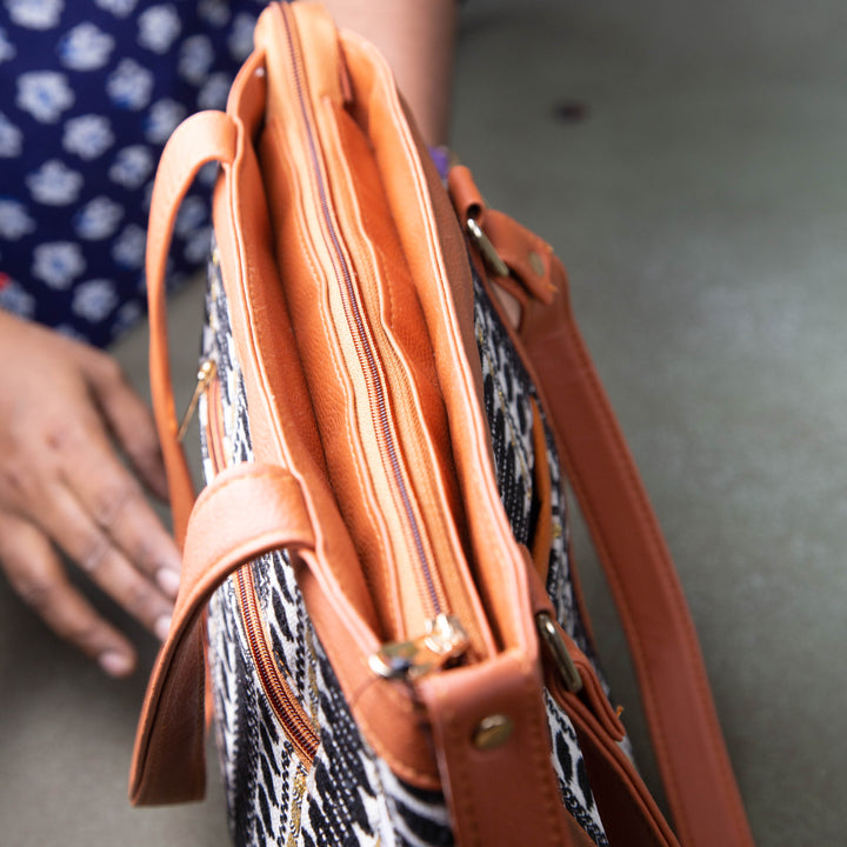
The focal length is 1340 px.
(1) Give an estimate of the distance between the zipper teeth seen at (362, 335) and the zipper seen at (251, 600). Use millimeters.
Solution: As the crow flies, the zipper teeth seen at (362, 335) to the zipper seen at (251, 600) is 97 mm.
